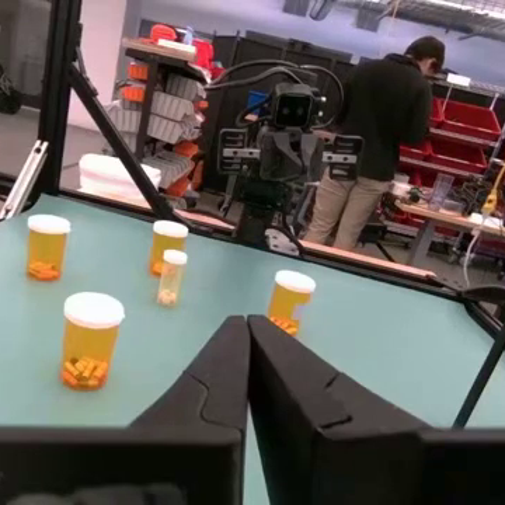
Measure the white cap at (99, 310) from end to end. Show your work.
Actual span: about 4.3 cm
Endpoints: (65, 310), (122, 310)
Apparent span = 122 - 65 = 57 px
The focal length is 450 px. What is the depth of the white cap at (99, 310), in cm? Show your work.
Distance from the camera = focal length * actual span / apparent span = 450 * 4.3 / 57 = 33.9 cm
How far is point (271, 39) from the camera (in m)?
4.183
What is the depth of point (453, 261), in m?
4.284
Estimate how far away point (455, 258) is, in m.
4.387
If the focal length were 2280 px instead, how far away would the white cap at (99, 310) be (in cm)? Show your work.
Distance from the camera = focal length * actual span / apparent span = 2280 * 4.3 / 57 = 172.0 cm
